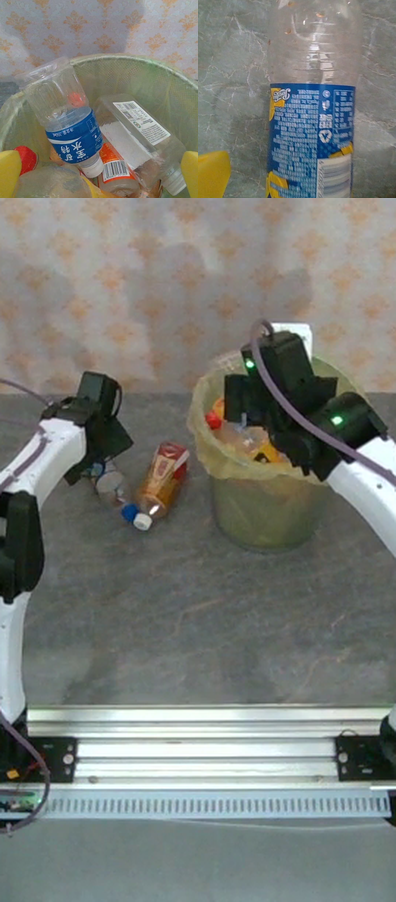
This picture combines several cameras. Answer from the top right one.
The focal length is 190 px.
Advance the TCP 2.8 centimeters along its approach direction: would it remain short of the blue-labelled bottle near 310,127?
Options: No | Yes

No

